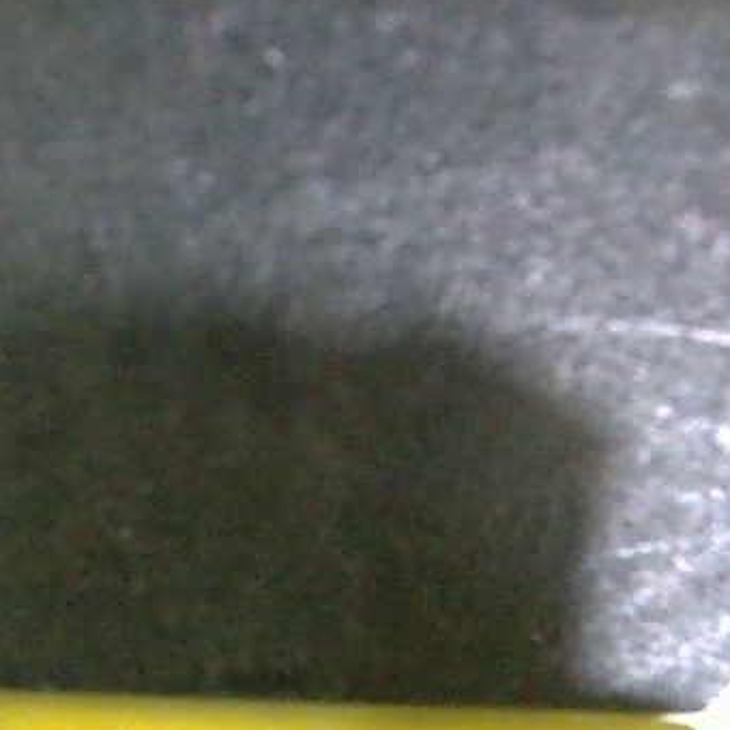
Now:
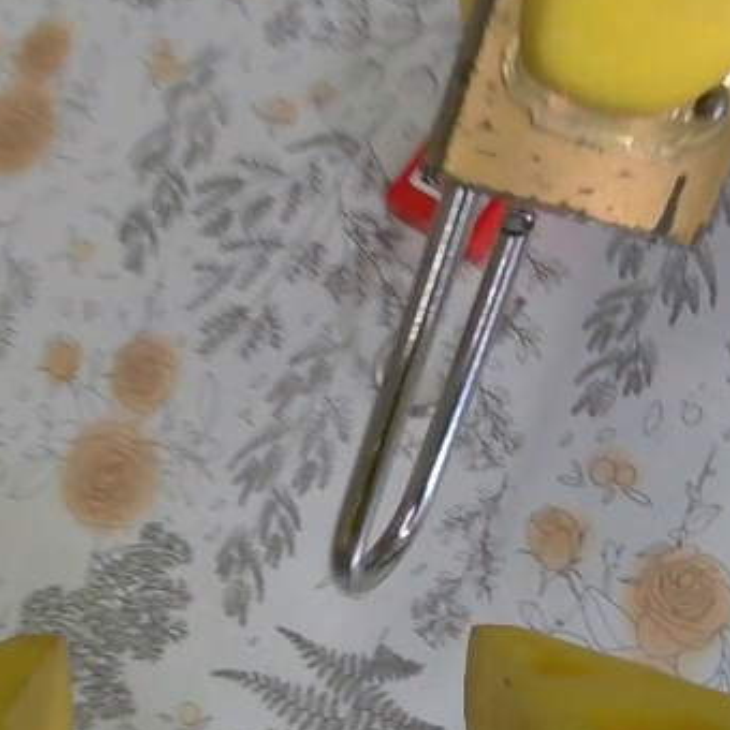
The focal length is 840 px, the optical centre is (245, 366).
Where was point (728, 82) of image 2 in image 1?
moved
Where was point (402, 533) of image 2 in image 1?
moved
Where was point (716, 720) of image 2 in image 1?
on the gripper
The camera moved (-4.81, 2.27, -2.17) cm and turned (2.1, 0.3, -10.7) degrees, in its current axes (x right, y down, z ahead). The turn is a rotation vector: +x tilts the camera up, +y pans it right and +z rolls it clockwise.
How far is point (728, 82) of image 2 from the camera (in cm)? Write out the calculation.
Same point in image 1: it moved, so can't triangulate
Depth by eye: about 8.0 cm
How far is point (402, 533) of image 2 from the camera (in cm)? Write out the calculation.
Same point in image 1: it moved, so can't triangulate
Depth by eye: about 10.2 cm
